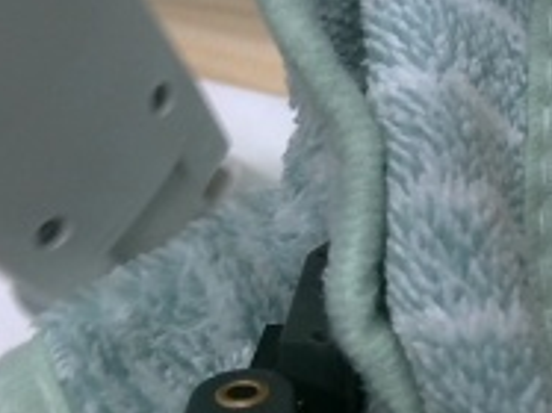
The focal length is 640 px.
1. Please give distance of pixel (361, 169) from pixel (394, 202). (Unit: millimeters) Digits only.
5
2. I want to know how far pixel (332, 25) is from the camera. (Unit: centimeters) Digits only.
7.8
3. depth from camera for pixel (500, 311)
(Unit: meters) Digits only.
0.061
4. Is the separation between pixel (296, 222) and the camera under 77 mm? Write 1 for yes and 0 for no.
0
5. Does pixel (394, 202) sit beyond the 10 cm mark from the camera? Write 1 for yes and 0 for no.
0
